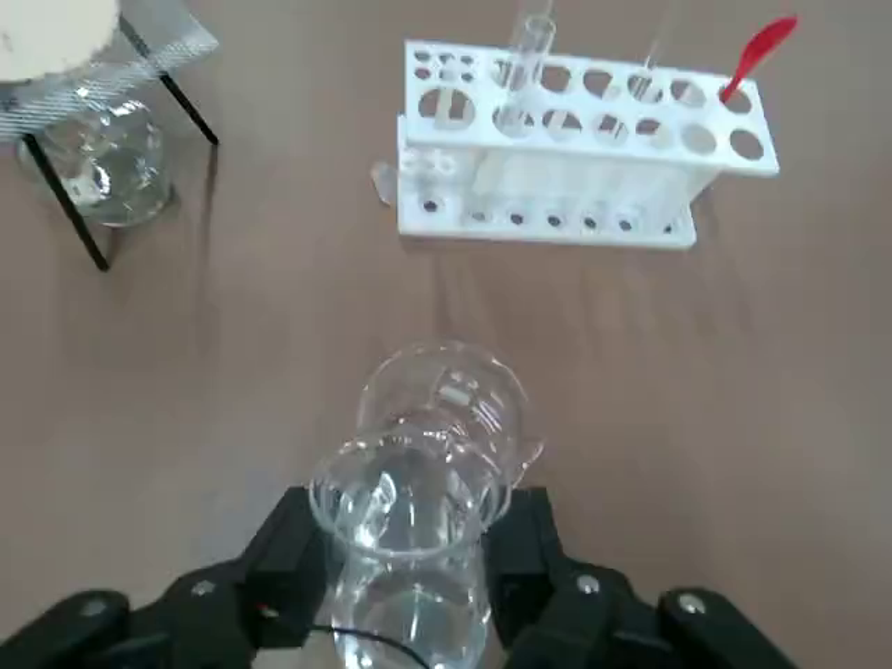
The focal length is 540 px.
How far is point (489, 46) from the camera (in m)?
0.446
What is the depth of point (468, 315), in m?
0.359
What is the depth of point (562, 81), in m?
0.316
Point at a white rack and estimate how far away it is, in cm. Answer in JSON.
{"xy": [608, 159], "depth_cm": 30.2}
